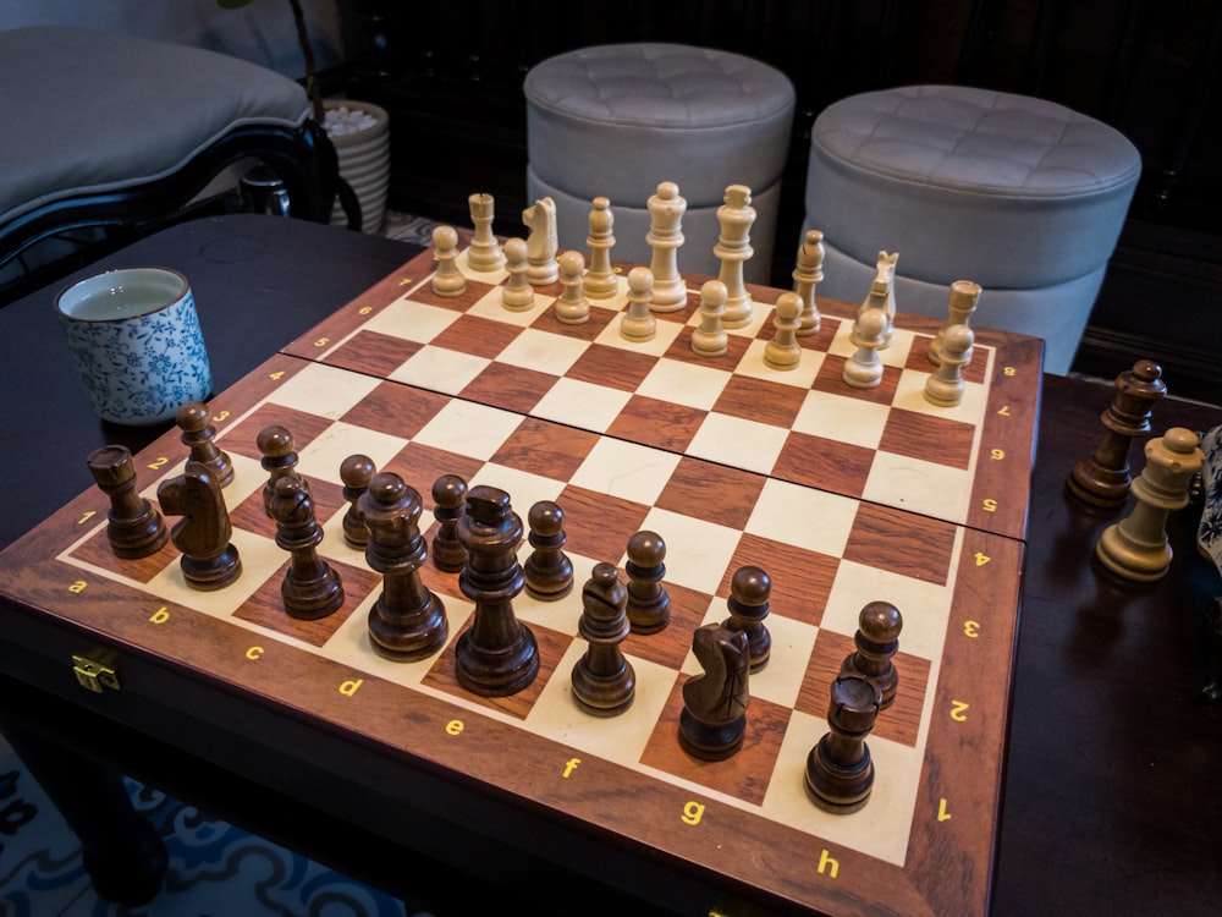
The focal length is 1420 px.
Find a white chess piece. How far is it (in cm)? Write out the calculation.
Pixel: (736, 253)
Opposite edges: (735, 327), (736, 185)
Size in pixels = sqrt((736 - 735)^2 + (327 - 185)^2) = 142 px
True size ≈ 7.9 cm
Depth = focal length * true size / size in pixels = 1420 * 7.9 / 142 = 79.0 cm
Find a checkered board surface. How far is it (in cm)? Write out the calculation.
Pixel: (721, 394)
Opposite edges: (300, 339), (1033, 449)
Size in pixels = sqrt((1033 - 300)^2 + (449 - 339)^2) = 741 px
True size ≈ 39.1 cm
Depth = focal length * true size / size in pixels = 1420 * 39.1 / 741 = 74.9 cm
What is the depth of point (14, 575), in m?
0.629
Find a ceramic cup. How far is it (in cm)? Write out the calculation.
Pixel: (136, 344)
Opposite edges: (98, 274), (174, 415)
Size in pixels = sqrt((174 - 98)^2 + (415 - 274)^2) = 160 px
True size ≈ 8.0 cm
Depth = focal length * true size / size in pixels = 1420 * 8.0 / 160 = 71.0 cm
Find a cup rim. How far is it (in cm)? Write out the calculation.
Pixel: (122, 270)
Opposite edges: (54, 303), (190, 284)
Size in pixels = sqrt((190 - 54)^2 + (303 - 284)^2) = 137 px
True size ≈ 6.9 cm
Depth = focal length * true size / size in pixels = 1420 * 6.9 / 137 = 71.5 cm
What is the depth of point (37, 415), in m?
0.757
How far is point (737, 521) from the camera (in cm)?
65.8
